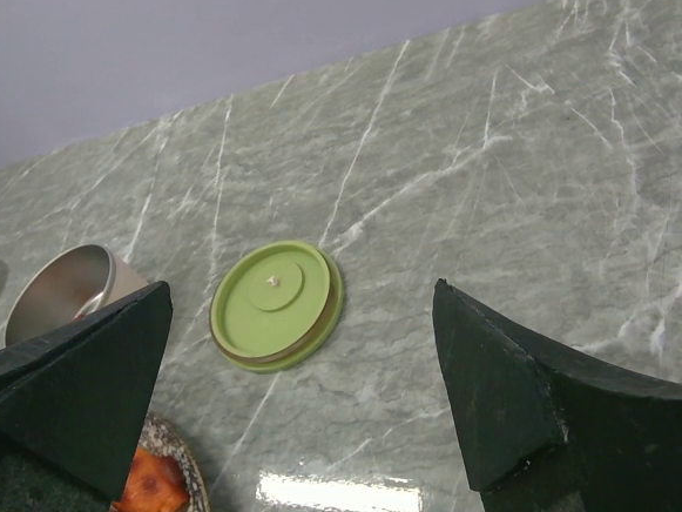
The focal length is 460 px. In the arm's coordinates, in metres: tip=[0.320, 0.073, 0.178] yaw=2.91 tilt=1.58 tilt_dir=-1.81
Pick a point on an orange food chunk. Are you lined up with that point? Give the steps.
Orange food chunk: at (156, 494)
Going straight down, the gripper lands at: (430, 444)
Offset right in the image ≈ -0.169 m
Offset up in the image ≈ -0.019 m
Image right, in the arm's axes = (cos(yaw), sin(yaw)) = (cos(2.91), sin(2.91)) = (-0.973, 0.230)
Image up, in the arm's axes = (-sin(yaw), cos(yaw)) = (-0.230, -0.973)
Move = offset right × image right + offset up × image up = -0.169 × (-0.973, 0.230) + (-0.019) × (-0.230, -0.973) = (0.169, -0.020) m
New position = tip + move = (0.320, 0.073) + (0.169, -0.020) = (0.489, 0.053) m
Length of the move = √(0.169² + (-0.020)²) = 0.170 m
Lined up (within 0.02 m)? 0.170 ≥ 0.02, so no
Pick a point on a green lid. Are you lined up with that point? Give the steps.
Green lid: at (276, 307)
Going straight down, the gripper lands at: (430, 444)
Offset right in the image ≈ -0.100 m
Offset up in the image ≈ 0.109 m
Image right, in the arm's axes = (cos(yaw), sin(yaw)) = (cos(2.91), sin(2.91)) = (-0.973, 0.230)
Image up, in the arm's axes = (-sin(yaw), cos(yaw)) = (-0.230, -0.973)
Move = offset right × image right + offset up × image up = -0.100 × (-0.973, 0.230) + 0.109 × (-0.230, -0.973) = (0.072, -0.129) m
New position = tip + move = (0.320, 0.073) + (0.072, -0.129) = (0.392, -0.056) m
Length of the move = √(0.072² + (-0.129)²) = 0.148 m
Lined up (within 0.02 m)? 0.148 ≥ 0.02, so no
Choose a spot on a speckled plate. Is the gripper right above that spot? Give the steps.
Speckled plate: at (159, 438)
Going straight down, the gripper lands at: (430, 444)
Offset right in the image ≈ -0.185 m
Offset up in the image ≈ 0.019 m
Image right, in the arm's axes = (cos(yaw), sin(yaw)) = (cos(2.91), sin(2.91)) = (-0.973, 0.230)
Image up, in the arm's axes = (-sin(yaw), cos(yaw)) = (-0.230, -0.973)
Move = offset right × image right + offset up × image up = -0.185 × (-0.973, 0.230) + 0.019 × (-0.230, -0.973) = (0.176, -0.061) m
New position = tip + move = (0.320, 0.073) + (0.176, -0.061) = (0.496, 0.012) m
Length of the move = √(0.176² + (-0.061)²) = 0.186 m
Lined up (within 0.02 m)? 0.186 ≥ 0.02, so no
